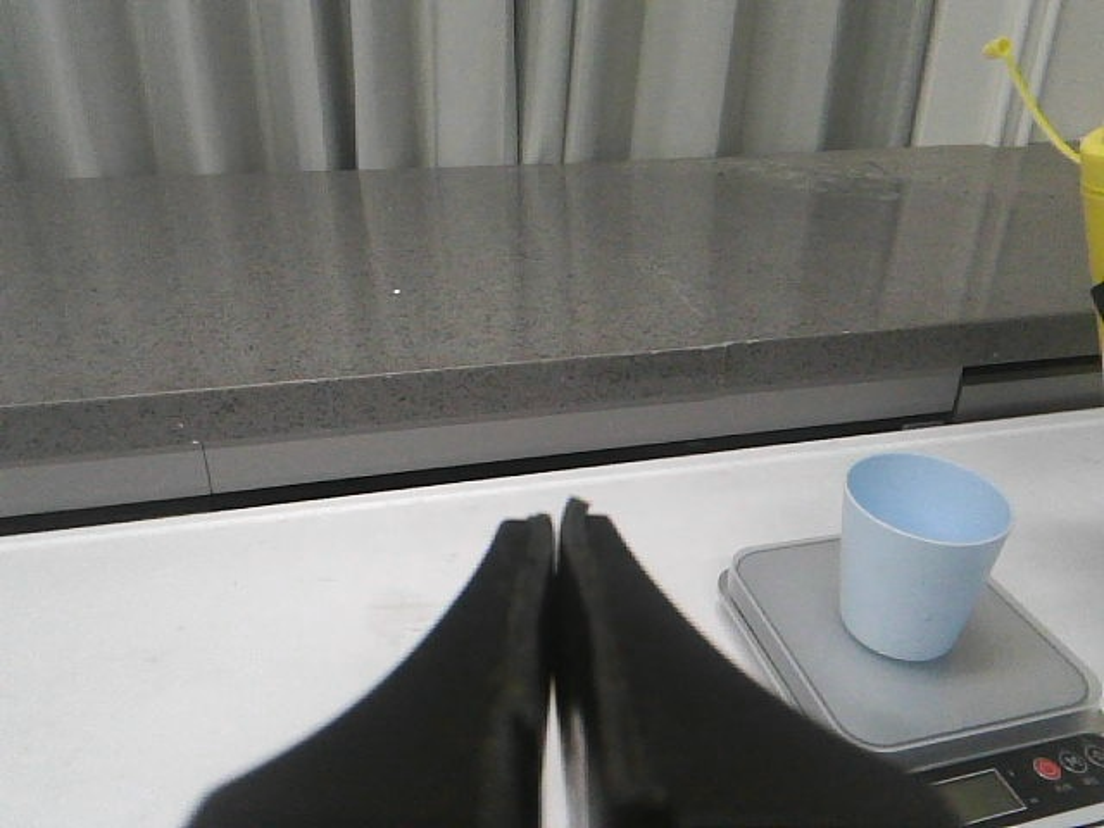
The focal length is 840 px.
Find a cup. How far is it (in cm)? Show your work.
Location: (925, 521)
Endpoints: (870, 647), (944, 461)
Apparent span = √((944 − 870)² + (647 − 461)²) = 200 px
Actual span ≈ 9.9 cm
Distance from the camera = focal length × actual span ÷ apparent span = 840 × 9.9 ÷ 200 = 41.6 cm
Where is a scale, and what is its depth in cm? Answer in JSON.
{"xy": [994, 723], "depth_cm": 38.8}
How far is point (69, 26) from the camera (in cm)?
98.1
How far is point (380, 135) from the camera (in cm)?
112.0
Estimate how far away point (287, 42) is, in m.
1.04
